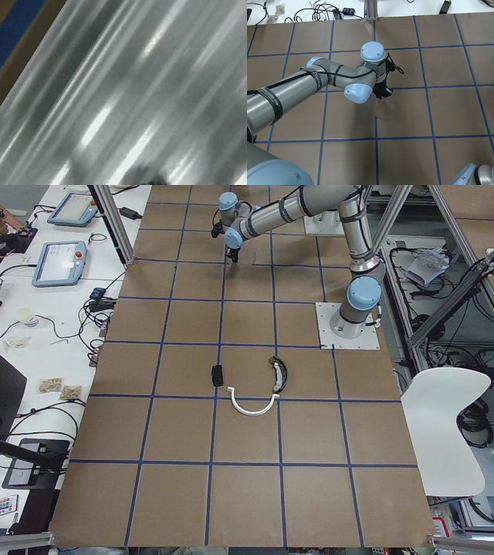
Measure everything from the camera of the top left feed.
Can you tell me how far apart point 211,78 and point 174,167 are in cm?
3.9

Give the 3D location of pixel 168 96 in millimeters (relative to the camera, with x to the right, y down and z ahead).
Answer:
(18, 2, 152)

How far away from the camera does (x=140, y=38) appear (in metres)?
0.149

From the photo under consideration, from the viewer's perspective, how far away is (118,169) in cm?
15.9

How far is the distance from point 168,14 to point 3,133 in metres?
0.083

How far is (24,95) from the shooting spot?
158mm

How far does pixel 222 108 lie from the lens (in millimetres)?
151

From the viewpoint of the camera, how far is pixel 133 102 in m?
0.154

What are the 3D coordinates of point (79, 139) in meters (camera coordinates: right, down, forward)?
(-0.018, 0.019, 0.158)

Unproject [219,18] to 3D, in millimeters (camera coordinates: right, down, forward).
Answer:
(37, -28, 145)

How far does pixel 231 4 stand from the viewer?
0.471 feet

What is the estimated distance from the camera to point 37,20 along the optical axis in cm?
15.4

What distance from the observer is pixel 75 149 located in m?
0.159

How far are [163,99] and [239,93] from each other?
0.097 feet

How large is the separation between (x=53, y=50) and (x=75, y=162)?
1.85 inches

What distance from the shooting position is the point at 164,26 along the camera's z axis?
147 millimetres
